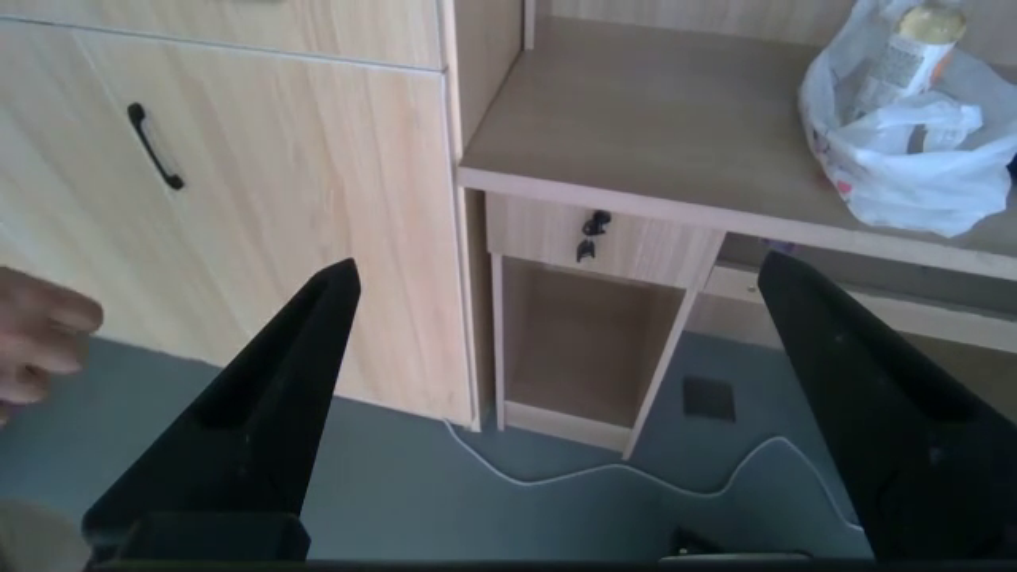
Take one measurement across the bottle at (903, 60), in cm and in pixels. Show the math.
True size ≈ 6.2 cm
Endpoints: (883, 49), (934, 78)
Size in pixels = sqrt((934 - 883)^2 + (78 - 49)^2) = 59 px
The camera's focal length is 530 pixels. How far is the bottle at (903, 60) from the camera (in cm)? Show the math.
Depth = focal length * true size / size in pixels = 530 * 6.2 / 59 = 55.7 cm
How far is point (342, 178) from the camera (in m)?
0.640
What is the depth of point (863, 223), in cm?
54.1
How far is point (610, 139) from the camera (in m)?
0.632
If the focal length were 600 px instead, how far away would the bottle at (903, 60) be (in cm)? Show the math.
Depth = focal length * true size / size in pixels = 600 * 6.2 / 59 = 63.1 cm
